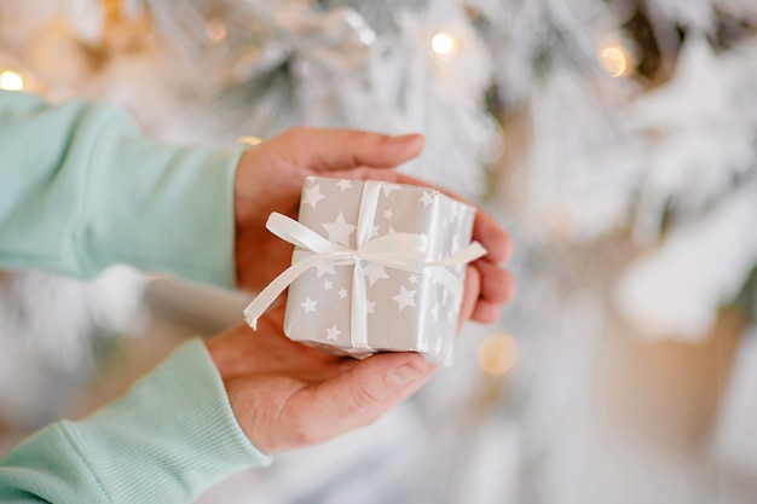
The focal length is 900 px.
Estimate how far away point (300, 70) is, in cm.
54.8
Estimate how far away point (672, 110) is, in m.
0.607
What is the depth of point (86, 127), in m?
0.500
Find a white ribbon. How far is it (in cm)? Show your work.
Pixel: (358, 256)
Edges: (244, 310), (484, 249)
Size in pixels = √((484 - 244)² + (310 - 249)²) = 248 px
Actual size ≈ 12.0 cm
Distance = focal length · actual size / size in pixels = 900 · 12.0 / 248 = 43.5 cm
